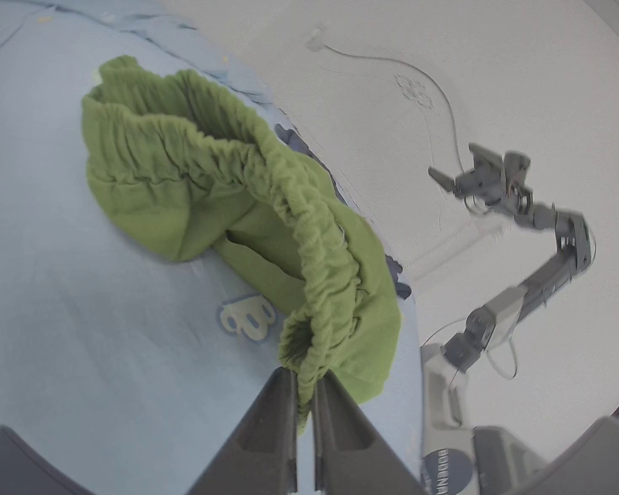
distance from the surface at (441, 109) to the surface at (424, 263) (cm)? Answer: 67.3 cm
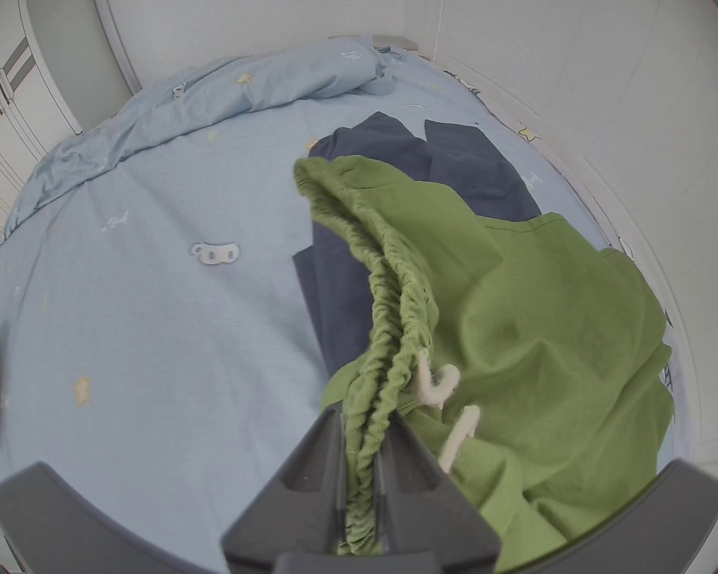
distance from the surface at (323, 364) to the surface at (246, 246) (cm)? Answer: 13.7 cm
